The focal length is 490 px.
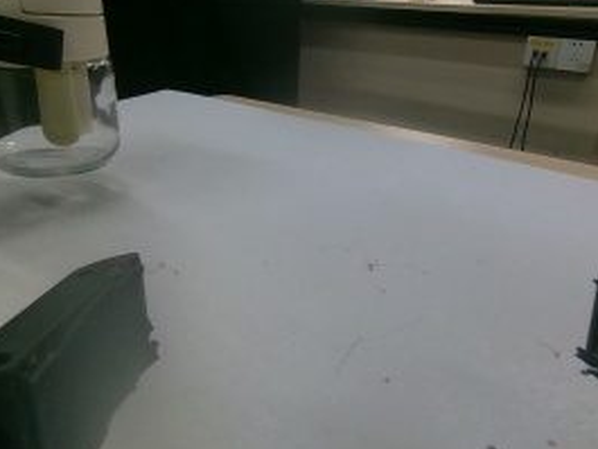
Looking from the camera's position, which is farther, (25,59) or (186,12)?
(186,12)

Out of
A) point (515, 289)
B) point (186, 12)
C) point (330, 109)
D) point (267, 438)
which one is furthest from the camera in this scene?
point (330, 109)

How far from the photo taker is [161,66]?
1.107 m

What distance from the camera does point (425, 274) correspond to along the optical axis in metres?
0.264

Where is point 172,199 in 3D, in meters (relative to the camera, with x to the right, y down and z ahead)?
(-0.091, -0.018, 0.361)

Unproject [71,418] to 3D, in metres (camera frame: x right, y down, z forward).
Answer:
(-0.031, 0.026, 0.067)

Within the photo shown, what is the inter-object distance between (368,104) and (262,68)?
0.449 meters

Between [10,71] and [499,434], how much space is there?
0.314m

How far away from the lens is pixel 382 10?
4.951 ft

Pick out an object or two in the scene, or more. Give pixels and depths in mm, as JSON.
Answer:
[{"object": "jar", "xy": [48, 95], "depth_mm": 300}]

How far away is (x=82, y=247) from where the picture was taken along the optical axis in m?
0.301

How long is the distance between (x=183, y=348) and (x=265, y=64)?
1249 mm

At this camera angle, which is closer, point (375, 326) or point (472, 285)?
point (375, 326)

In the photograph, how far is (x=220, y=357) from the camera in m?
0.210

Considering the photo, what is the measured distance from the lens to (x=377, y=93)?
5.343 feet

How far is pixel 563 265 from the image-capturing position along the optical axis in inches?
10.53

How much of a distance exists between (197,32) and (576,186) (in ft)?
3.338

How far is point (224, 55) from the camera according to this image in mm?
1262
